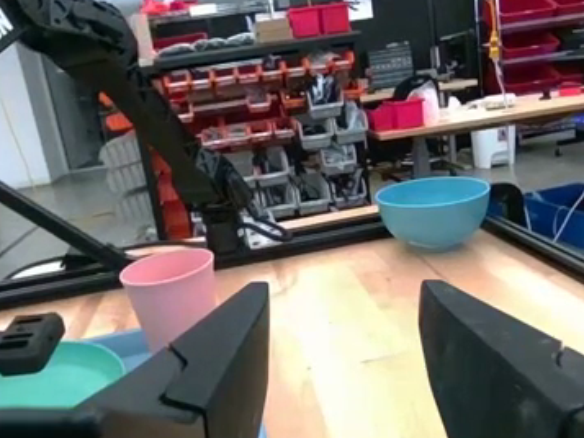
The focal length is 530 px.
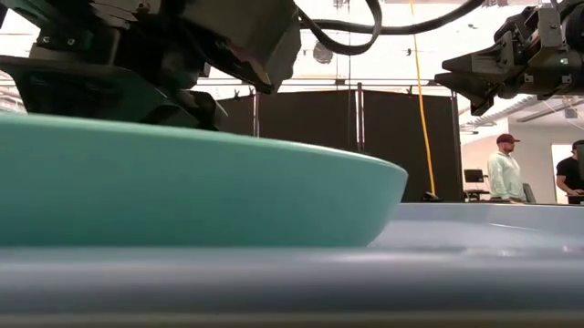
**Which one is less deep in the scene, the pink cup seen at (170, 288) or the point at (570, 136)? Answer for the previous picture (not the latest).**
The pink cup seen at (170, 288).

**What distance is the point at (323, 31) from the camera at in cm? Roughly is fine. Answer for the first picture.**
The camera is 230 centimetres from the point at (323, 31).

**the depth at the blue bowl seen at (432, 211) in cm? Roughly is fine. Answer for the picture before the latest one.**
The blue bowl seen at (432, 211) sits about 66 centimetres away.

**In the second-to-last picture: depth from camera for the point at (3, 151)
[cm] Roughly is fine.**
Its depth is about 483 centimetres.

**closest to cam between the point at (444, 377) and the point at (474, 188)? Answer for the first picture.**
The point at (444, 377) is closer.

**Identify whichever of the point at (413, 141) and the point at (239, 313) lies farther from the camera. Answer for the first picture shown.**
the point at (413, 141)

